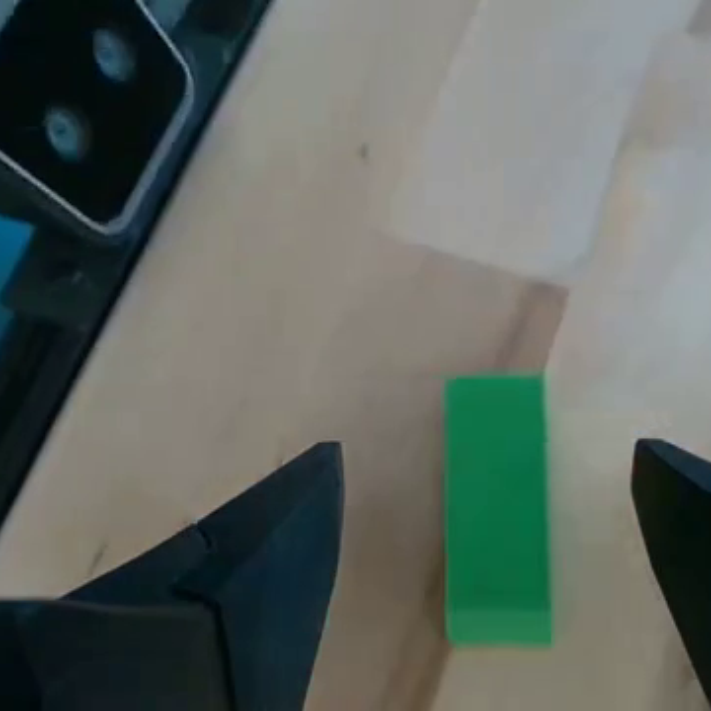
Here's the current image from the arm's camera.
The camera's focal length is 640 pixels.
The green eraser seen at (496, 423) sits 1.4 centimetres from the gripper's fingertips.
